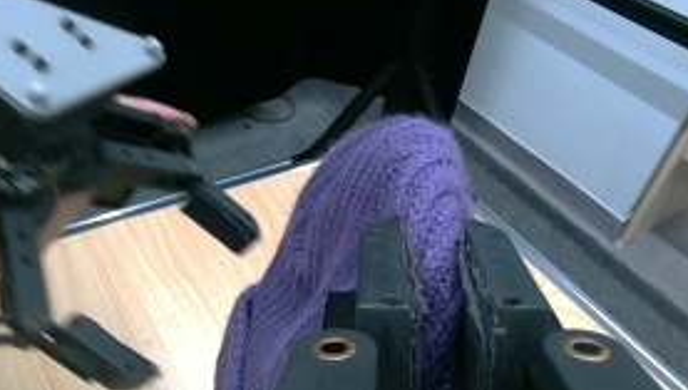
[request] From the camera, how far is point (428, 376)? Give it in cm. Answer in a sentence.
[reply] Measured from the camera, point (428, 376) is 8.9cm away.
[request] Of point (329, 187) and point (299, 120), which is a longer way from the camera? Answer in a sentence.
[reply] Of the pair point (329, 187) and point (299, 120), the one farther out is point (299, 120).
[request] Check whether the distance from the camera to point (291, 180) is below 200cm.
[reply] Yes.
[request] how far is it point (510, 100) to point (329, 187)
Give it in cm. Answer in a sentence.
[reply] Point (510, 100) and point (329, 187) sit about 171.0cm from each other.
[request] depth of point (443, 356)
Give it in cm. Answer in a sentence.
[reply] The estimated depth of point (443, 356) from the camera is 8.9cm.
[request] Say whether point (217, 85) is located less than 100cm from the camera that shot this.
[reply] No.
[request] How much distance lies between point (428, 376) and point (299, 120), point to point? Give it in cm. Answer in a sentence.
[reply] The real-world distance between point (428, 376) and point (299, 120) is approximately 184.1cm.
[request] How far does point (510, 100) lie from the point of view of this shot? Give it in cm. Answer in a sentence.
[reply] The camera depth at point (510, 100) is 173.6cm.
